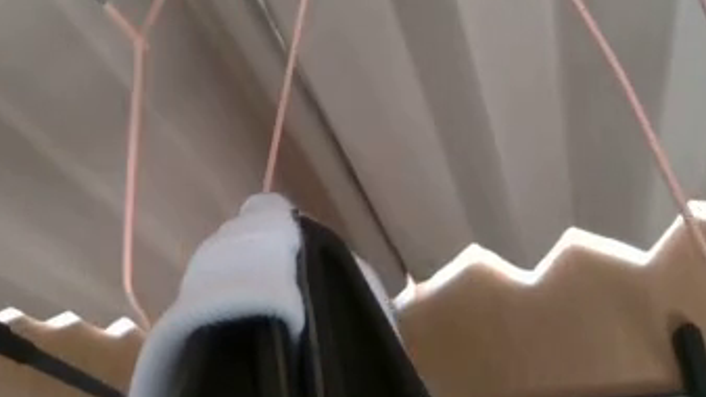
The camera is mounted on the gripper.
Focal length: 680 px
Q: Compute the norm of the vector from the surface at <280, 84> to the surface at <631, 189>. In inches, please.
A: 24.0
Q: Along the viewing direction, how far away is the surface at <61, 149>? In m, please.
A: 0.935
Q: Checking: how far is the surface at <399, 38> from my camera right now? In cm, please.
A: 87.1
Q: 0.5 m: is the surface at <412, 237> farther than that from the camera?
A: yes
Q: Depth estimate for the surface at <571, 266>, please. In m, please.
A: 1.354
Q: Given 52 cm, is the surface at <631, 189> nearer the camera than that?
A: no
